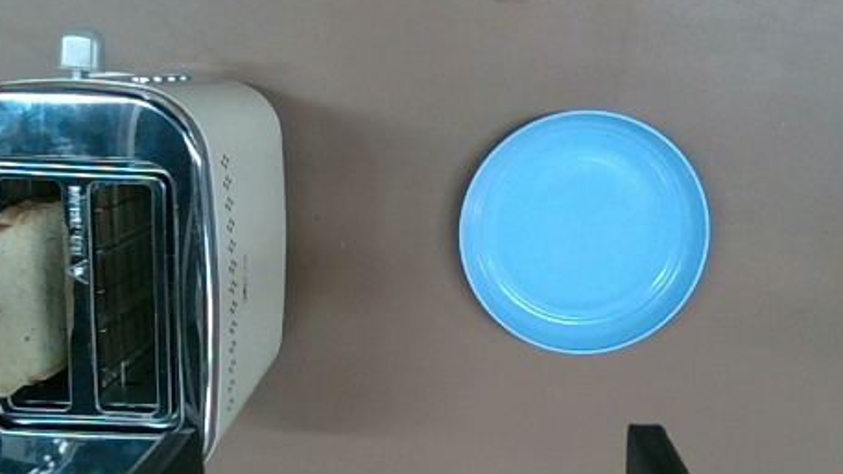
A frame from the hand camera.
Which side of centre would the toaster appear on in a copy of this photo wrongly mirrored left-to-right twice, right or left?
left
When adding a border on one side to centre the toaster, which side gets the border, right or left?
left
